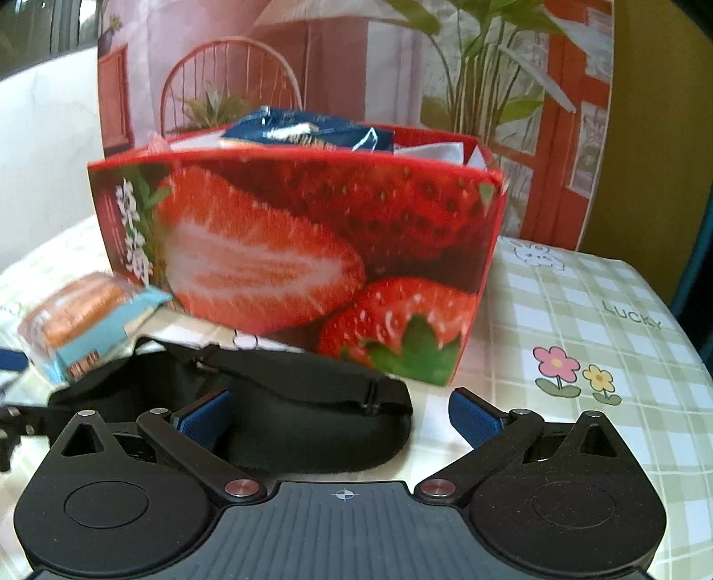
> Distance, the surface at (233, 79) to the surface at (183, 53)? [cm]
About 17.9 cm
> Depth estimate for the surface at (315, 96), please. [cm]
About 49.4 cm
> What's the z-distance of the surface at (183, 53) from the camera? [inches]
About 20.3 in
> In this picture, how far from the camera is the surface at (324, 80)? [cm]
About 47.1 cm
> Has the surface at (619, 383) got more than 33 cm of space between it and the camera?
No
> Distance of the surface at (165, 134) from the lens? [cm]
About 65.8 cm
